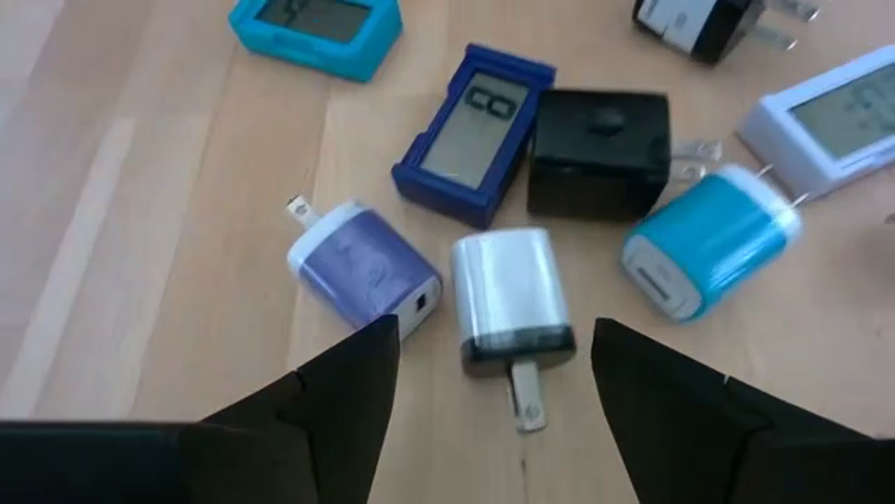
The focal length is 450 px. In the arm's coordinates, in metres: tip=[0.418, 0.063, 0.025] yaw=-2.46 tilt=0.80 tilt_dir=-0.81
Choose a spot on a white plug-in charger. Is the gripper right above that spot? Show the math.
White plug-in charger: at (513, 300)
Where the gripper would land: (493, 338)
Gap right in the picture ≈ 0.006 m
Gap up in the picture ≈ 0.009 m
Picture right, in the arm's axes = (cos(yaw), sin(yaw)) = (cos(-2.46), sin(-2.46)) = (-0.777, -0.630)
Picture up, in the arm's axes = (-sin(yaw), cos(yaw)) = (0.630, -0.777)
Move = gap right × picture right + gap up × picture up = 0.006 × (-0.777, -0.630) + 0.009 × (0.630, -0.777) = (0.001, -0.011) m
Goal = tip + move = (0.418, 0.063) + (0.001, -0.011) = (0.419, 0.052) m
Distance to move = √(0.001² + (-0.011)²) = 0.011 m
Lined up (within 0.02 m)? 0.011 < 0.02, so yes
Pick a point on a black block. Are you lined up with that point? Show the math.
Black block: at (602, 133)
Where the gripper would land: (493, 338)
Gap right in the picture ≈ 0.034 m
Gap up in the picture ≈ 0.058 m
Picture right, in the arm's axes = (cos(yaw), sin(yaw)) = (cos(-2.46), sin(-2.46)) = (-0.777, -0.630)
Picture up, in the arm's axes = (-sin(yaw), cos(yaw)) = (0.630, -0.777)
Move = gap right × picture right + gap up × picture up = 0.034 × (-0.777, -0.630) + 0.058 × (0.630, -0.777) = (0.010, -0.066) m
Goal = tip + move = (0.418, 0.063) + (0.010, -0.066) = (0.428, -0.003) m
Distance to move = √(0.010² + (-0.066)²) = 0.067 m
Lined up (within 0.02 m)? 0.067 ≥ 0.02, so no
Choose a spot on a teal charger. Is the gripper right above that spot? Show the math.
Teal charger: at (706, 244)
Where the gripper would land: (493, 338)
Gap right in the picture ≈ 0.057 m
Gap up in the picture ≈ 0.023 m
Picture right, in the arm's axes = (cos(yaw), sin(yaw)) = (cos(-2.46), sin(-2.46)) = (-0.777, -0.630)
Picture up, in the arm's axes = (-sin(yaw), cos(yaw)) = (0.630, -0.777)
Move = gap right × picture right + gap up × picture up = 0.057 × (-0.777, -0.630) + 0.023 × (0.630, -0.777) = (-0.030, -0.054) m
Goal = tip + move = (0.418, 0.063) + (-0.030, -0.054) = (0.388, 0.009) m
Distance to move = √((-0.030)² + (-0.054)²) = 0.062 m
Lined up (within 0.02 m)? 0.062 ≥ 0.02, so no
